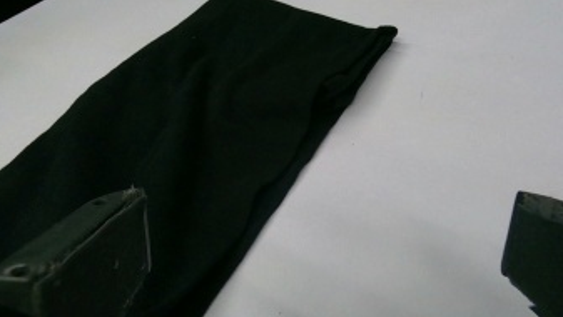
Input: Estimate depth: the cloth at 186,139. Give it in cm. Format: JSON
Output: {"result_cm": 24.1}
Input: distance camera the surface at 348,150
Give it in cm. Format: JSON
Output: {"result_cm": 21.4}
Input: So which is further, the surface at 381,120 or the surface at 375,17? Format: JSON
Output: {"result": "surface at 375,17"}
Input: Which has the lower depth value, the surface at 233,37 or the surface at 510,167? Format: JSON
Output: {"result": "surface at 510,167"}
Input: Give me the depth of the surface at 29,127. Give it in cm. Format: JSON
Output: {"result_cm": 31.8}
